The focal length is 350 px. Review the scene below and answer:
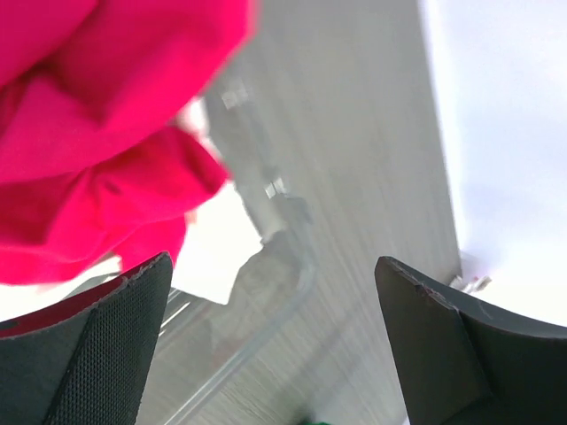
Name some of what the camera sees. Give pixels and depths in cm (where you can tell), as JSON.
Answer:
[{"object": "clear plastic bin", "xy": [297, 288]}, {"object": "magenta-red t-shirt", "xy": [89, 134], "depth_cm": 19.1}]

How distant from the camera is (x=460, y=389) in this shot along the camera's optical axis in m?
0.078

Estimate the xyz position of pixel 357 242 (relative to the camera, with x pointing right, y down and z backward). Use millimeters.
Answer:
(121, 46, -578)

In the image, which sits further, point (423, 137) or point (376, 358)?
point (376, 358)

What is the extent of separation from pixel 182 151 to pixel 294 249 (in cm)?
25.7

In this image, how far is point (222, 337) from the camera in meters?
0.442

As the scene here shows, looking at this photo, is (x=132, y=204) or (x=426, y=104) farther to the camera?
(x=426, y=104)

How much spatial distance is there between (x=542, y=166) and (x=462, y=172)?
14.1cm

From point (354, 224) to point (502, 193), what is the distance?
0.339 metres

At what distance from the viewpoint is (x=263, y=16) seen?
0.375 m

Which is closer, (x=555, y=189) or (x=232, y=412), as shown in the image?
(x=232, y=412)

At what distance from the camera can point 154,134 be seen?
0.821 ft

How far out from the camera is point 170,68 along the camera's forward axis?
190 millimetres

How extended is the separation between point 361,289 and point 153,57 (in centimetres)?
52.4

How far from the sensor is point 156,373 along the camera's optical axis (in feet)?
1.287

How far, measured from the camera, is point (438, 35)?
1.816 feet

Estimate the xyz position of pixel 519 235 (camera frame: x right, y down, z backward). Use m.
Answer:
(0.490, 0.043, -0.717)

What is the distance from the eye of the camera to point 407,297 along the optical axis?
0.108 m
